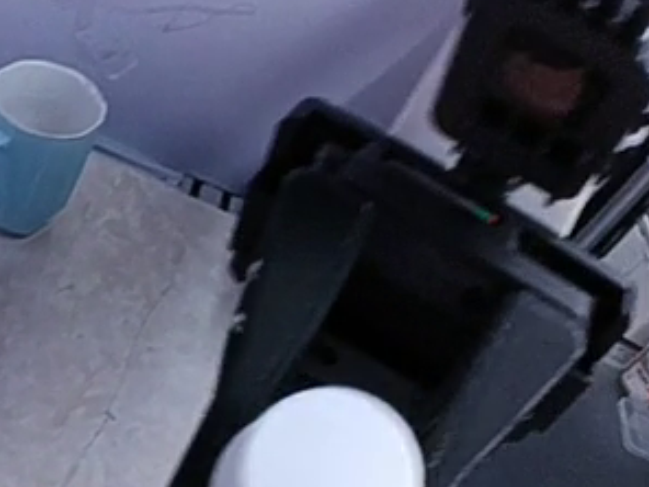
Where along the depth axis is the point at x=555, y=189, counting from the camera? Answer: 5.9 inches
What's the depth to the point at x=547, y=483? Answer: 25.4 inches
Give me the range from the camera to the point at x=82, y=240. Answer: 22.6 inches
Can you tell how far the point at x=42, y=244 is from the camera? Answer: 21.8 inches
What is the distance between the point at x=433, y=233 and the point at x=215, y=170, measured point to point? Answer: 23.5 inches
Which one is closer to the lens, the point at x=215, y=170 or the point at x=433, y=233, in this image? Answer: the point at x=433, y=233
